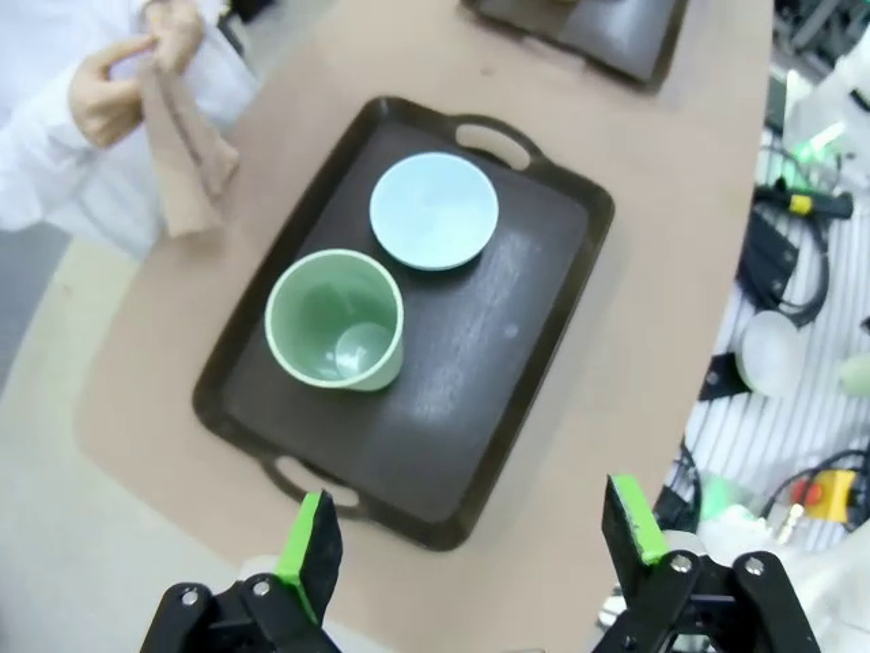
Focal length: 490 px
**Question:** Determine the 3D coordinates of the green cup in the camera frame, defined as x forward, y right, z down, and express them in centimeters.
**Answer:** (42.4, -8.5, -0.9)

